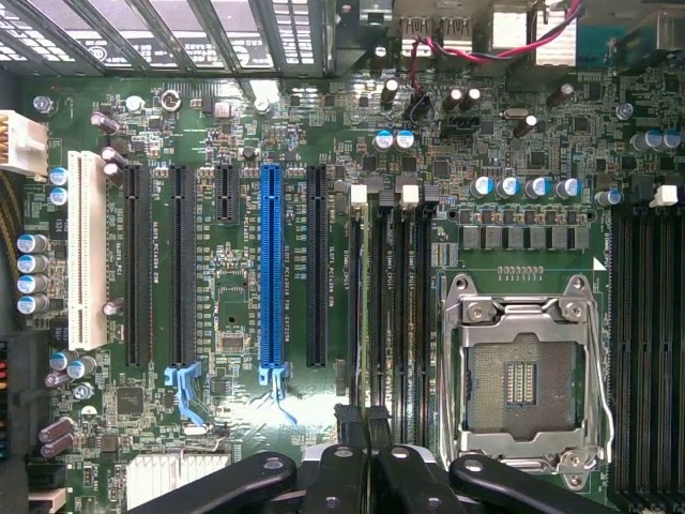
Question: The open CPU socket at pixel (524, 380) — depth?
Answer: 19.9 cm

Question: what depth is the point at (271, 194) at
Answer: 19.0 cm

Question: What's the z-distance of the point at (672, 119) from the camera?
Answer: 20.3 cm

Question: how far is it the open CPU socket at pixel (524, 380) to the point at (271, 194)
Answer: 14.7 cm

